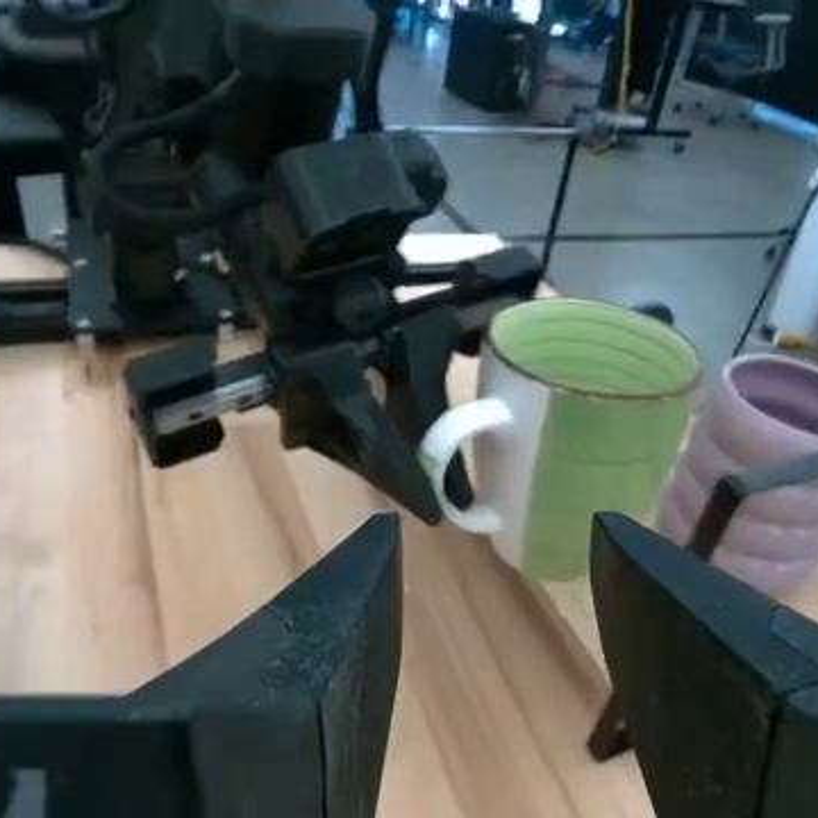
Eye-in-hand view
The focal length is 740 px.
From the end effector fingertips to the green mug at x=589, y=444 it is 16 cm.
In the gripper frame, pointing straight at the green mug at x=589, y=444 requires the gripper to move down.
